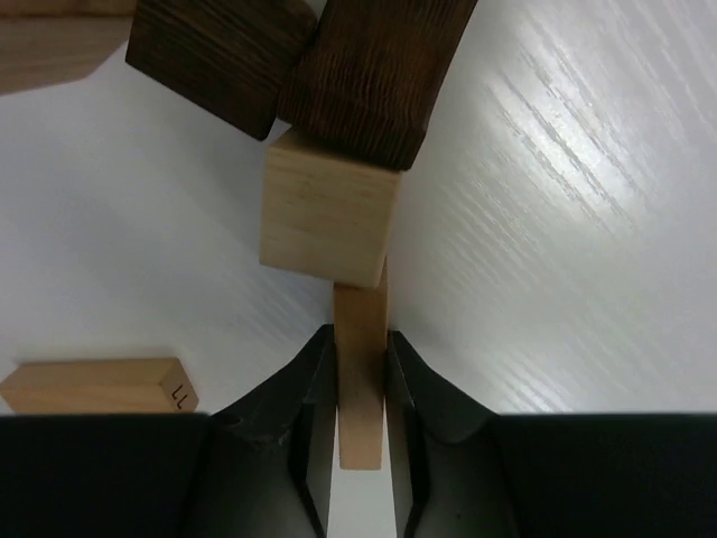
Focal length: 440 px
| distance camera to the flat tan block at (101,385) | 6 inches. |
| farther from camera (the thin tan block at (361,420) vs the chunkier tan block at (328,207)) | The thin tan block. |
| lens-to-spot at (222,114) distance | 4 inches. |
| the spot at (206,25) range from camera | 3 inches. |
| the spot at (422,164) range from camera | 5 inches. |
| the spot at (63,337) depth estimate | 7 inches. |
